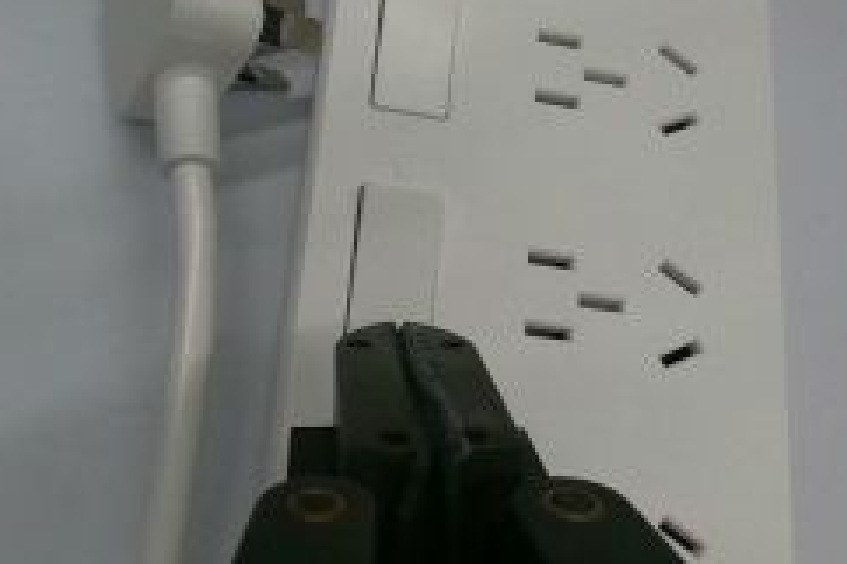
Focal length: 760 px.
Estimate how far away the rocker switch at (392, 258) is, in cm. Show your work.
Physical size ≈ 1.4 cm
Opposite edges: (355, 255), (439, 263)
Size in pixels = √((439 - 355)² + (263 - 255)²) = 84 px
Depth = focal length × physical size / size in pixels = 760 × 1.4 / 84 = 12.7 cm
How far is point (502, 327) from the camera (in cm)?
12.5
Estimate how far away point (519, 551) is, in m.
0.07
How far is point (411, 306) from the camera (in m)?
0.12
